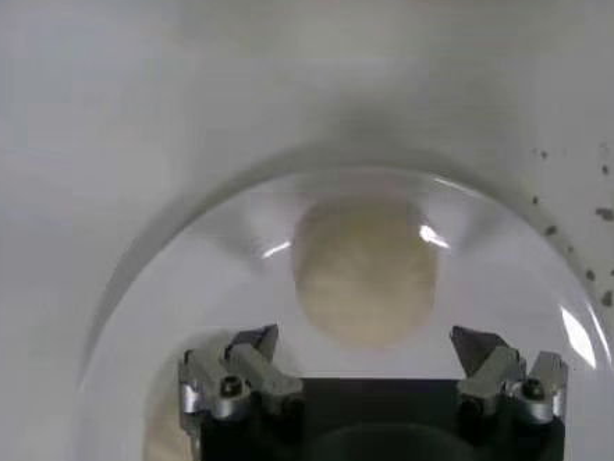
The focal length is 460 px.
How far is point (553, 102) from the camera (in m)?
0.297
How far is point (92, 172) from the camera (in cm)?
26.6
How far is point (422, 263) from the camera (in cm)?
27.5
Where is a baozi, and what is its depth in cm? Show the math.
Position in the image: (364, 270)
Opposite edges: (368, 194), (368, 347)
Span in the image = 347 − 194 = 153 px
Physical span ≈ 9.3 cm
Distance = focal length × physical span ÷ span in the image = 460 × 9.3 ÷ 153 = 28.0 cm
